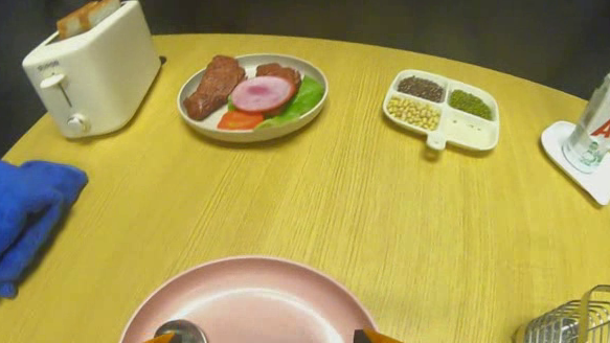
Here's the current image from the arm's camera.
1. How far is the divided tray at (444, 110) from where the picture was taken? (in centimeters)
42.1 centimeters.
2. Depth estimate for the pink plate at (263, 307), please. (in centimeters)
23.4 centimeters.
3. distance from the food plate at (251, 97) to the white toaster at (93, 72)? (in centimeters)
19.9 centimeters.
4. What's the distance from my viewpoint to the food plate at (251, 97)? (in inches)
16.5 inches.
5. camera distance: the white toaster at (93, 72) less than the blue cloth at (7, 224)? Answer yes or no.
No.
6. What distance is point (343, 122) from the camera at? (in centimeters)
42.3 centimeters.
